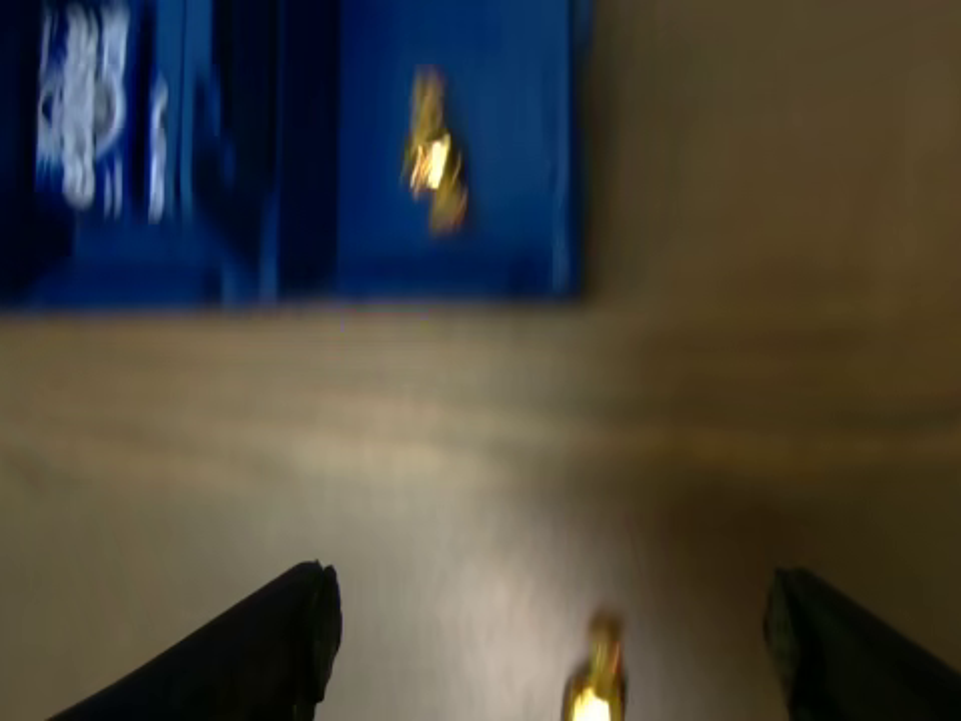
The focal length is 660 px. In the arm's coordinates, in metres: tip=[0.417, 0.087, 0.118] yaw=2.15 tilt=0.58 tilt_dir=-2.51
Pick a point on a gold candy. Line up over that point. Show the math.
Gold candy: pixel (593, 681)
Going straight down, the gripper lands at: (576, 486)
Gap right in the image ≈ 0.007 m
Gap up in the image ≈ -0.064 m
Image right, in the arm's axes = (cos(yaw), sin(yaw)) = (cos(2.15), sin(2.15)) = (-0.547, 0.837)
Image up, in the arm's axes = (-sin(yaw), cos(yaw)) = (-0.837, -0.547)
Move = gap right · image right + gap up · image up = 0.007 · (-0.547, 0.837) + (-0.064) · (-0.837, -0.547) = (0.050, 0.041) m
Goal = tip + move = (0.417, 0.087) + (0.050, 0.041) = (0.467, 0.128) m
Length of the move = √(0.050² + 0.041²) = 0.065 m
Lined up before the move (within 0.02 m)? 0.065 ≥ 0.02, so no
